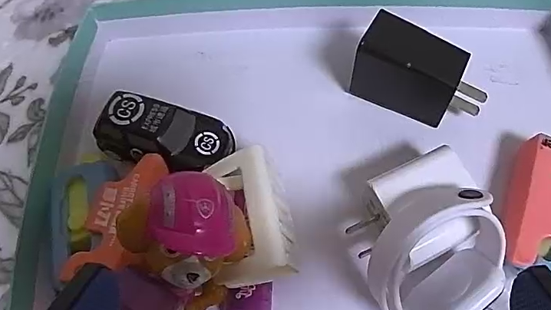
At a constant speed, which of the pink helmet at column 189, row 206 or the black charger at column 407, row 70 would the camera reach sooner if heading straight for it?
the pink helmet
Was the camera aimed too far right to have the black toy car at column 133, row 126 centred?
yes
If you stood behind the lens, would the black toy car at column 133, row 126 be on your right compared to the black charger at column 407, row 70?
no
If something is placed just right of the pink helmet at column 189, row 206 in the picture, is it on the side of the pink helmet at column 189, row 206 that faces the black charger at column 407, row 70?
yes
Were the photo printed and hung upside down on a wall, which of the pink helmet at column 189, row 206 or the black charger at column 407, row 70 would be seen nearer the floor?
the black charger
If someone blew on the pink helmet at column 189, row 206 from the side facing the middle of the photo, which way would it drift in the image, right or left?
left
